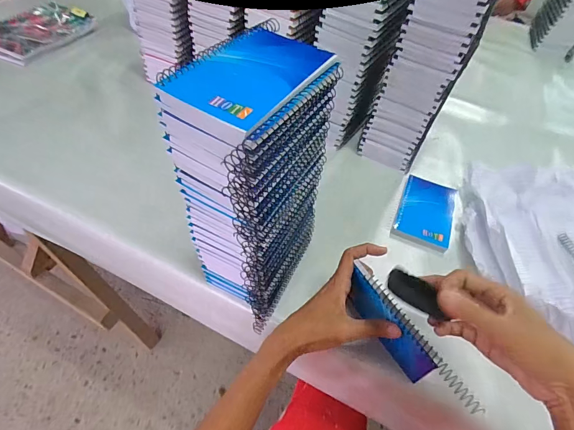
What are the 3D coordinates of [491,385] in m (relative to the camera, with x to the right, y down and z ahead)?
(0.230, 0.192, 0.395)

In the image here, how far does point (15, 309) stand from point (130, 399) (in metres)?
0.481

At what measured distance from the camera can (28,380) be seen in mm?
1020

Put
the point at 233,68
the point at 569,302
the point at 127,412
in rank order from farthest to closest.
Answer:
the point at 127,412, the point at 569,302, the point at 233,68

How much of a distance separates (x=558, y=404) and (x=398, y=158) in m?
0.398

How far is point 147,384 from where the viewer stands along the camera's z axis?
105.8 centimetres

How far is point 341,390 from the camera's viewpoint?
464 millimetres

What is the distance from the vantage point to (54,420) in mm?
970

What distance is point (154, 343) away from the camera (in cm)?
113.2

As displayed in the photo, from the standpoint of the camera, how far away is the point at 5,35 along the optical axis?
2.308ft

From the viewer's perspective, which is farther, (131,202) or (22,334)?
(22,334)

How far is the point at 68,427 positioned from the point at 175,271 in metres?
0.805

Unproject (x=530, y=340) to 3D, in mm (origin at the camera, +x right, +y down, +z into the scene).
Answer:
(193, 100, 278)

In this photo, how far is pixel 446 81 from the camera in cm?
48.0

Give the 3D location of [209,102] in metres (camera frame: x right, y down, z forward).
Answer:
(-0.054, -0.078, 0.243)

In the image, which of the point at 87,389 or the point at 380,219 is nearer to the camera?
the point at 380,219

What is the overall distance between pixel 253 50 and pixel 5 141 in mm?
474

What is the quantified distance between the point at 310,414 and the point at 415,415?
0.176 m

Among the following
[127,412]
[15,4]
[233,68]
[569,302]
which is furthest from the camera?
[127,412]

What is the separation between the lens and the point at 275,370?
0.353m

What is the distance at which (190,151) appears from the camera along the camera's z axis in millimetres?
285

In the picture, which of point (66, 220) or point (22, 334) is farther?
point (22, 334)

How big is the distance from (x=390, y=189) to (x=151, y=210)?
0.384m
